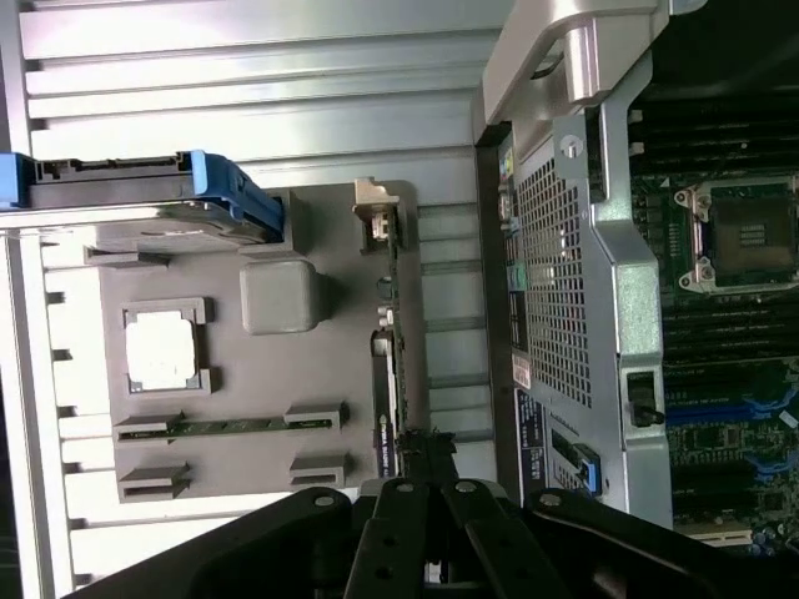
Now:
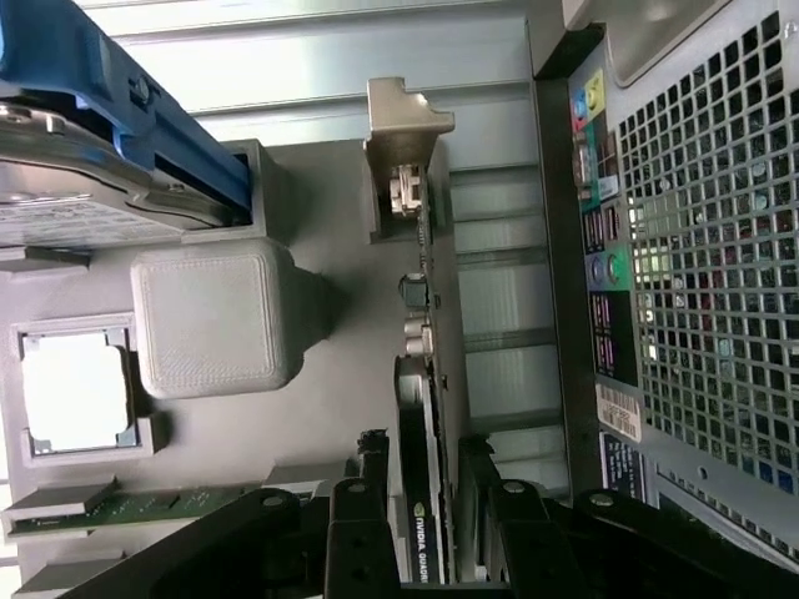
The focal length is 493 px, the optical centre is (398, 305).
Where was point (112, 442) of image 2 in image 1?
[183, 385]
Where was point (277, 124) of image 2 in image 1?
[299, 170]
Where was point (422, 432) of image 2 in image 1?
[385, 372]
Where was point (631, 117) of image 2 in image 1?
[522, 183]
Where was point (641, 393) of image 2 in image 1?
[530, 357]
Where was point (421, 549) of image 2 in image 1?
[383, 444]
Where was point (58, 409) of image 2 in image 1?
[148, 361]
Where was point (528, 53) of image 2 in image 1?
[471, 127]
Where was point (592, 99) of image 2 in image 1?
[507, 165]
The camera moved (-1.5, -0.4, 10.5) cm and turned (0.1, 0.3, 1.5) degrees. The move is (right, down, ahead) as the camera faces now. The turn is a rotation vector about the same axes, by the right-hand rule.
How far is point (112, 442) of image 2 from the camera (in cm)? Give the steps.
Match in image 1: (183, 385)
Lens distortion: small
Without the rotation = (183, 385) rotated by (-0.1, -0.3, -1.5) degrees = (182, 392)
Disparity in x = 182 - 112 = 70 px
Pixels from centre = 182 - 398 = -216 px
Depth = (focal length · move right - pixels from centre · move ahead) / disparity = (493 · (-1.5) - (-216) · 10.5) / 70 = (-739.5 - (-2268)) / 70 = 1528.5 / 70 = 21.8 cm
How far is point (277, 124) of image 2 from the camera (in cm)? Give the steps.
Match in image 1: (299, 170)
Lens distortion: small
Without the rotation = (299, 170) rotated by (-0.1, -0.3, -1.5) degrees = (293, 173)
Disparity in y = 173 - 124 = 49 px
Pixels from centre = 173 - 305 = -132 px
Depth = (focal length · move down - pixels from centre · move ahead) / disparity = (493 · (-0.4) - (-132) · 10.5) / 49 = (-197.2 - (-1386)) / 49 = 1188.8 / 49 = 24.3 cm
